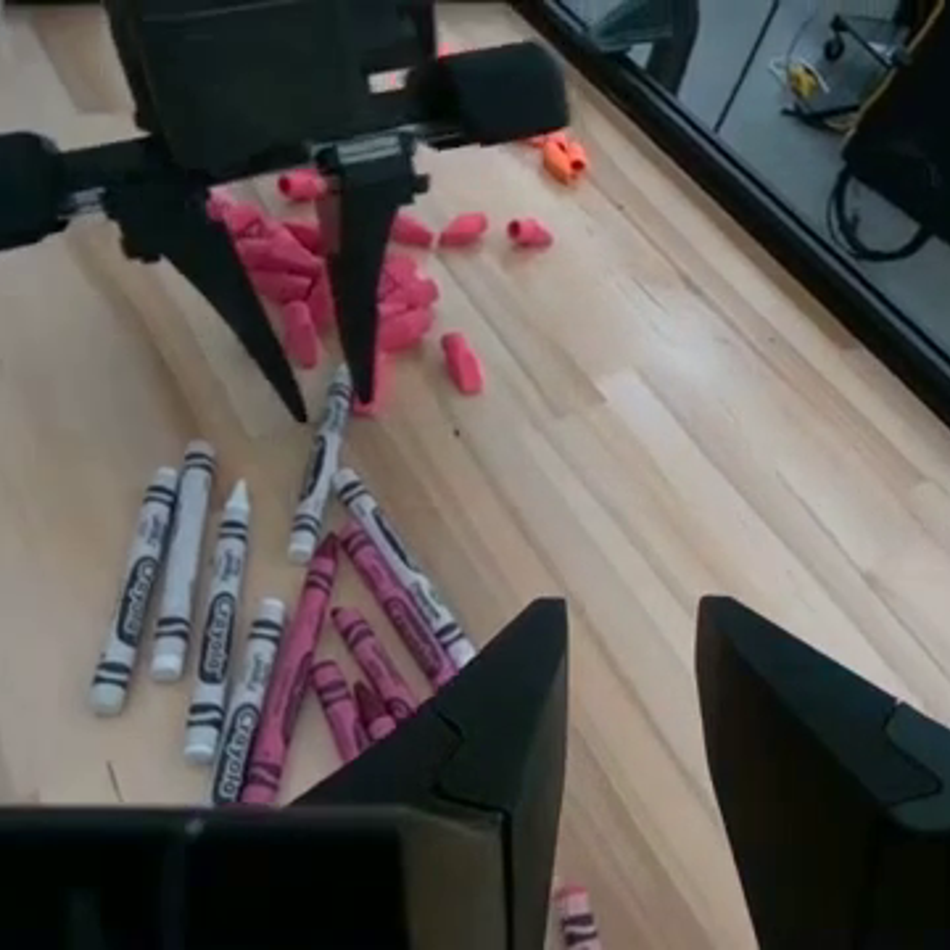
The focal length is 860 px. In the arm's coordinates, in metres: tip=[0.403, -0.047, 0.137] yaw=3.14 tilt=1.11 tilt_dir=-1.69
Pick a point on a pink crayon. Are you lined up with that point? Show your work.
Pink crayon: pixel (357, 542)
Spot straight below the gripper: (468, 933)
Error right in the picture ≈ -0.045 m
Error up in the picture ≈ 0.109 m
Picture right, in the arm's axes = (cos(yaw), sin(yaw)) = (cos(3.14), sin(3.14)) = (-1.000, 0.002)
Picture up, in the arm's axes = (-sin(yaw), cos(yaw)) = (-0.002, -1.000)
Move = error right × picture right + error up × picture up = -0.045 × (-1.000, 0.002) + 0.109 × (-0.002, -1.000) = (0.045, -0.109) m
Goal = tip + move = (0.403, -0.047) + (0.045, -0.109) = (0.448, -0.156) m
Length of the move = √(0.045² + (-0.109)²) = 0.118 m
Lined up (within 0.02 m)? 0.118 ≥ 0.02, so no
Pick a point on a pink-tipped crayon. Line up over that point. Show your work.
Pink-tipped crayon: pixel (262, 779)
Spot straight below the gripper: (468, 933)
Error right in the picture ≈ -0.056 m
Error up in the picture ≈ 0.031 m
Picture right, in the arm's axes = (cos(yaw), sin(yaw)) = (cos(3.14), sin(3.14)) = (-1.000, 0.002)
Picture up, in the arm's axes = (-sin(yaw), cos(yaw)) = (-0.002, -1.000)
Move = error right × picture right + error up × picture up = -0.056 × (-1.000, 0.002) + 0.031 × (-0.002, -1.000) = (0.056, -0.031) m
Goal = tip + move = (0.403, -0.047) + (0.056, -0.031) = (0.459, -0.078) m
Length of the move = √(0.056² + (-0.031)²) = 0.064 m
Already lined up (within 0.02 m)? 0.064 ≥ 0.02, so no
